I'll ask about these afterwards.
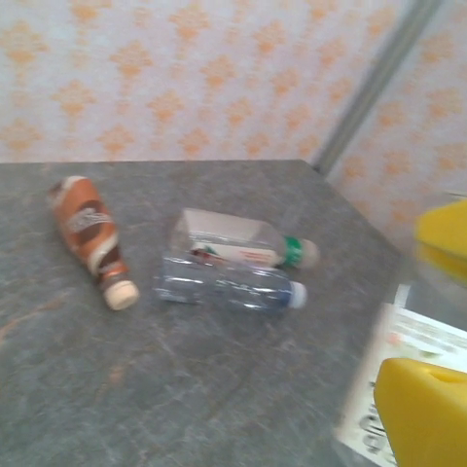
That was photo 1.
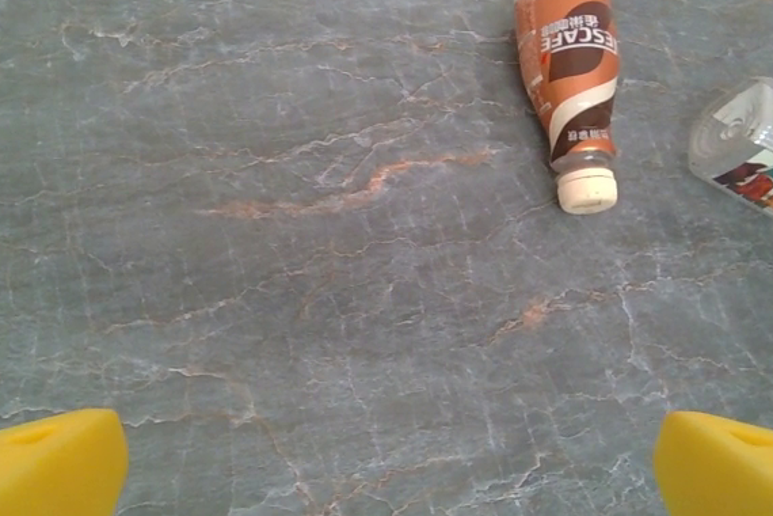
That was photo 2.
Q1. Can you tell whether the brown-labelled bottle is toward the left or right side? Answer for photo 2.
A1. Right

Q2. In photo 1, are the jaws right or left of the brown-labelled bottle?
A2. Right

